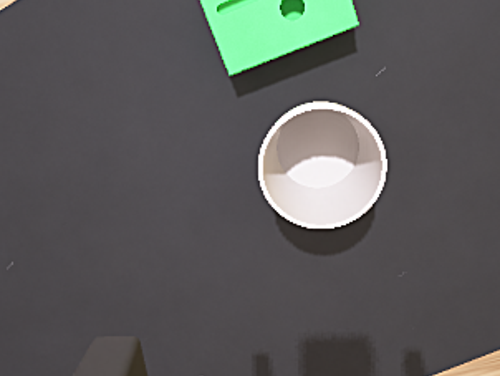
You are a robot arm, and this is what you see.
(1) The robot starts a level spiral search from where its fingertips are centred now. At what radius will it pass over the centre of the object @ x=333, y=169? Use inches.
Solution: 0.4 inches
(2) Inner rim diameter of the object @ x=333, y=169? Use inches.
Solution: 2.3 inches
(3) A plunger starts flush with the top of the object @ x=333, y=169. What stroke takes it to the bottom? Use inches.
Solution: 2.0 inches
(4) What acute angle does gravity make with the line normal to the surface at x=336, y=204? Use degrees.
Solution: 85°
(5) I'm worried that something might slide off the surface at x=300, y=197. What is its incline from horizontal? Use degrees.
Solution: 84°
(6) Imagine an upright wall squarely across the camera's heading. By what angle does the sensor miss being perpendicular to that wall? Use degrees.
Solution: 17°
